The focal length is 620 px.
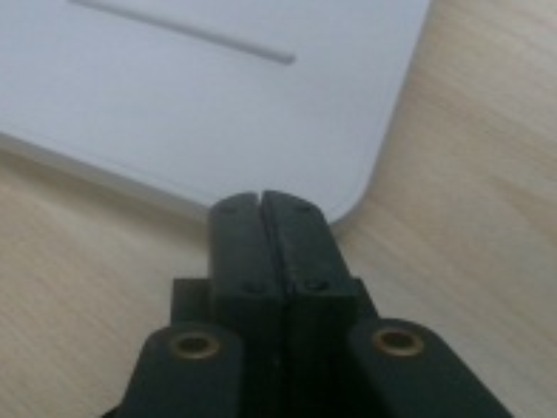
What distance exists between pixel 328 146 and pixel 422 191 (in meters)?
0.026

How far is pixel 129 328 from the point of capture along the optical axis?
0.118 m

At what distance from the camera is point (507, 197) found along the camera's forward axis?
13.9 centimetres

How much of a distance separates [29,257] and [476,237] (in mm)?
93

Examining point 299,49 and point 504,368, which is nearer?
point 504,368

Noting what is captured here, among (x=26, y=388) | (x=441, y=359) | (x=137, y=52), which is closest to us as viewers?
(x=441, y=359)

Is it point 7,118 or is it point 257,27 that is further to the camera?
point 257,27

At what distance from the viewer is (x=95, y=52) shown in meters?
0.133

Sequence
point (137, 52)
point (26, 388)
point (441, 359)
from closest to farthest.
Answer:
1. point (441, 359)
2. point (26, 388)
3. point (137, 52)

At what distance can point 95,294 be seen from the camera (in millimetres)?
121

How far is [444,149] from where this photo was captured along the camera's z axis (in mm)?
144

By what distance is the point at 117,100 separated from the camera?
12.4cm

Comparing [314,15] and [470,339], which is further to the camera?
[314,15]

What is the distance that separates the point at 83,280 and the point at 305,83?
0.216 ft

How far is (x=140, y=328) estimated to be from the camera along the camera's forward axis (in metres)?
0.118

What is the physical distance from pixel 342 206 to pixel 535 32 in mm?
81

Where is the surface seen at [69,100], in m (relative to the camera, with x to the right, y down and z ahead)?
(-0.043, -0.022, 0.123)

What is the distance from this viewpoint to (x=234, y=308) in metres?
0.075

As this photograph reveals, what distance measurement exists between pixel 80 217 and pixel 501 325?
8.7 cm

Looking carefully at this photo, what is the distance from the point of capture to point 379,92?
144 millimetres

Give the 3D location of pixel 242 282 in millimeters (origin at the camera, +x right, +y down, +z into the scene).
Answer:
(-5, 9, 77)

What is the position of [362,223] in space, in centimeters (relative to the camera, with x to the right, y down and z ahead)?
(1.7, 0.3, 13.0)

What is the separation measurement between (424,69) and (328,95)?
29 mm
